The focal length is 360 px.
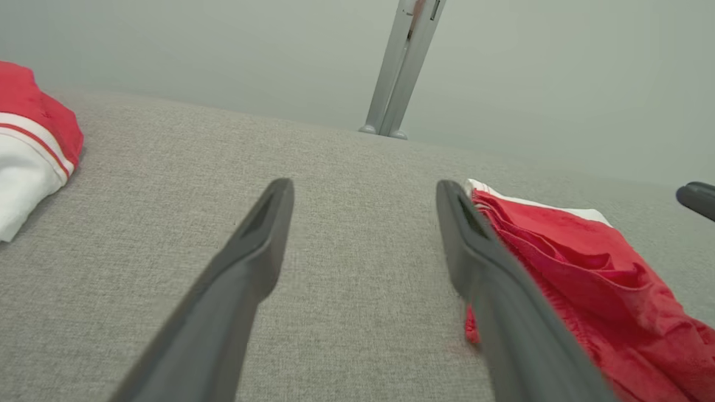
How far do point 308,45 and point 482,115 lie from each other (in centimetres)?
38.3

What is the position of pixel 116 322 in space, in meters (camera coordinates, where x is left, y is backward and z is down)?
(0.121, -0.182, 0.061)

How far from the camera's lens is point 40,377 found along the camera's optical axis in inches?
6.17

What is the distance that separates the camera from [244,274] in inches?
2.95

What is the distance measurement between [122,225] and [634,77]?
0.919m

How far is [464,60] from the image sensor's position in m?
0.669

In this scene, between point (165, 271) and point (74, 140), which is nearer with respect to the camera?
point (165, 271)

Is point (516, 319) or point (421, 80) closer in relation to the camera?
point (516, 319)

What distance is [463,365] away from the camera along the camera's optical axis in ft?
0.693

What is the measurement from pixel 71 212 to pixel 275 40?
0.488 metres

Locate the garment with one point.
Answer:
(582, 265)

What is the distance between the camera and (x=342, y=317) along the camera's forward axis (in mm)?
216

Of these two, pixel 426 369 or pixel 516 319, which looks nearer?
pixel 516 319

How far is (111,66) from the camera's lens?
2.014 ft

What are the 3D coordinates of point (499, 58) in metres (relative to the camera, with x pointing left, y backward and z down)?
(-0.274, -0.671, -0.275)

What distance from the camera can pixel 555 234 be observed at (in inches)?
10.40

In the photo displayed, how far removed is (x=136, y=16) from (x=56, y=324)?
0.586m

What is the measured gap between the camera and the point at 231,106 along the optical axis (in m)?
0.683
